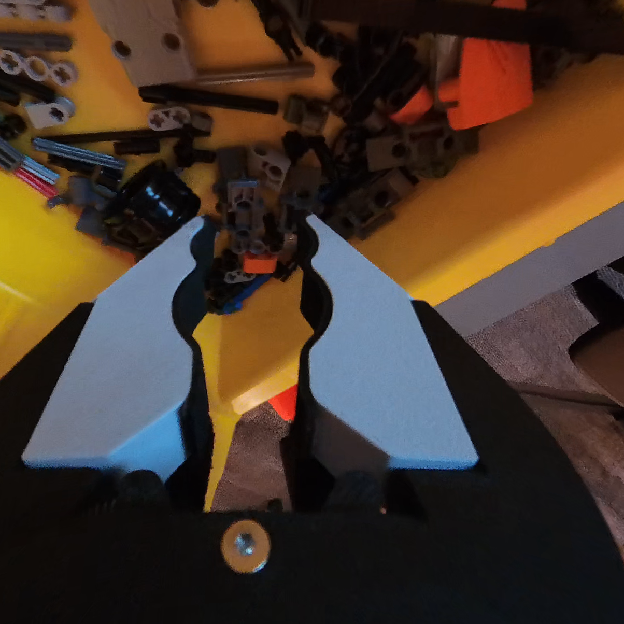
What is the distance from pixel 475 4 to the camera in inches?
4.15

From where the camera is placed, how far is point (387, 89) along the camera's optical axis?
0.13 m

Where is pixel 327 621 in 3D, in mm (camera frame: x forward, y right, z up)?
(50, 1, -32)

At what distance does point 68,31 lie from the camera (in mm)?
111

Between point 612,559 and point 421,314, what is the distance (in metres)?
0.05

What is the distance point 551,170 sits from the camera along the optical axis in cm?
13.0

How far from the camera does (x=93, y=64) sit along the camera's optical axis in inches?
4.66

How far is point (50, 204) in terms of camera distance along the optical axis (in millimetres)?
137

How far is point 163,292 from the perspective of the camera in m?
0.09

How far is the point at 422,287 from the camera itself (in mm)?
143

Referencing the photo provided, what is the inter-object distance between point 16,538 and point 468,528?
59mm

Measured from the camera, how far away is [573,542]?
2.50 inches

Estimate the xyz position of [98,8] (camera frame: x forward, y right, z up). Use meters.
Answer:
(0.099, -0.060, 0.085)

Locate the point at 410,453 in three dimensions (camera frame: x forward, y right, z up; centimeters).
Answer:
(7.0, 1.4, -2.0)
